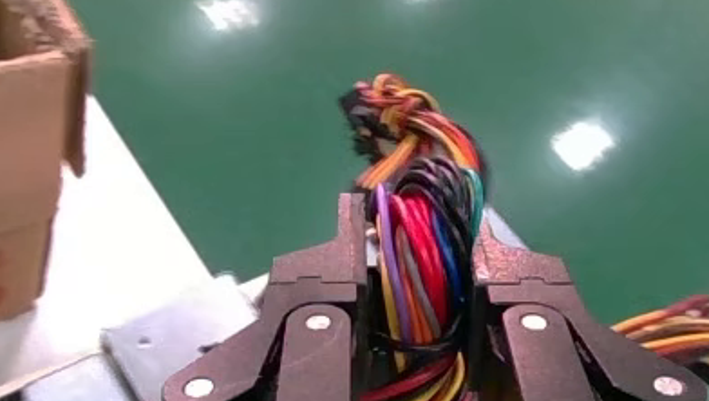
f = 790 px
* **the surface at (49,264) depth:** 0.585 m
* **which farther the surface at (122,33) vs the surface at (366,4):** The surface at (366,4)
* **the surface at (671,338) distance from viewpoint:** 0.347 m
* **farther target (the surface at (42,246), the surface at (103,176)):** The surface at (103,176)
